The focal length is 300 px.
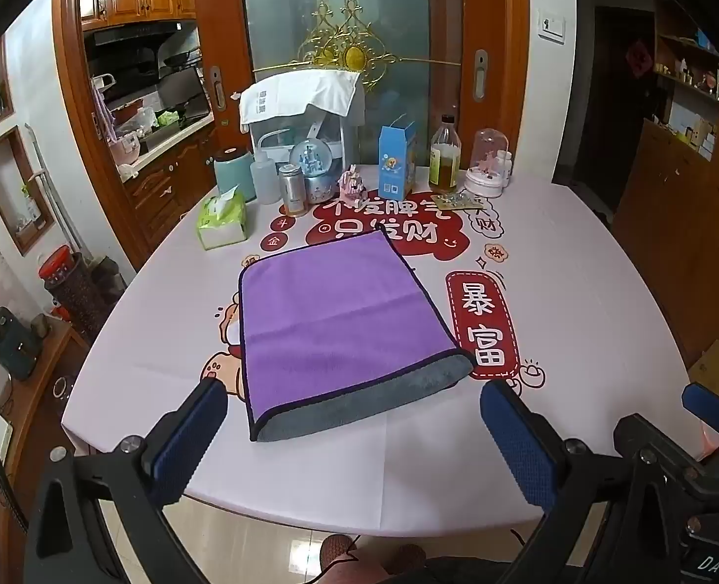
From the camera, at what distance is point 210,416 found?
93mm

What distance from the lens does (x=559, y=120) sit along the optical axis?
0.68 meters

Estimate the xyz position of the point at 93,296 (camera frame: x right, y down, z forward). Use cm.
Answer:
(-136.5, 2.1, 111.9)

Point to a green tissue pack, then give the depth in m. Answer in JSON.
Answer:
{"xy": [221, 222], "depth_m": 0.565}

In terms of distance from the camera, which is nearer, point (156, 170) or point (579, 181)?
point (156, 170)

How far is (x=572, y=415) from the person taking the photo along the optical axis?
316 millimetres

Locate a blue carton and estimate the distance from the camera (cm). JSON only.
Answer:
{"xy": [396, 162], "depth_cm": 63.0}

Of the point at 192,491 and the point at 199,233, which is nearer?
the point at 192,491

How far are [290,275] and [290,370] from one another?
0.611 ft

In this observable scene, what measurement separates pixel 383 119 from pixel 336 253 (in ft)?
1.73

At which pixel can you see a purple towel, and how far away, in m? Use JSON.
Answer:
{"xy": [337, 325], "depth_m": 0.438}

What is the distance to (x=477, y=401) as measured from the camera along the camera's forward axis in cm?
35.0

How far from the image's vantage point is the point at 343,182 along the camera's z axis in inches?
25.02

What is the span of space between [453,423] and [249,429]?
250 millimetres

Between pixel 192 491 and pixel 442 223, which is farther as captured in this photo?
pixel 442 223

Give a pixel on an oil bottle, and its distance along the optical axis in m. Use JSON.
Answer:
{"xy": [445, 157], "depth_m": 0.652}

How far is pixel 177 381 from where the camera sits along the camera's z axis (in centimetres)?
37.4

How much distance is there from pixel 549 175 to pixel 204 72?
46.45 inches

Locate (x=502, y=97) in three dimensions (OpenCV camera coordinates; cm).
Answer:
(41.9, -56.1, 67.5)

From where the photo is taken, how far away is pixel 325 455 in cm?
31.0

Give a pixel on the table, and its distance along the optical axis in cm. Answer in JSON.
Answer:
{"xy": [574, 305], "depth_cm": 45.2}

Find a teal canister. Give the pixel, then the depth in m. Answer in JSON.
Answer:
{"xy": [233, 170], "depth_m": 0.654}

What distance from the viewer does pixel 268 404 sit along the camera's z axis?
1.146 feet
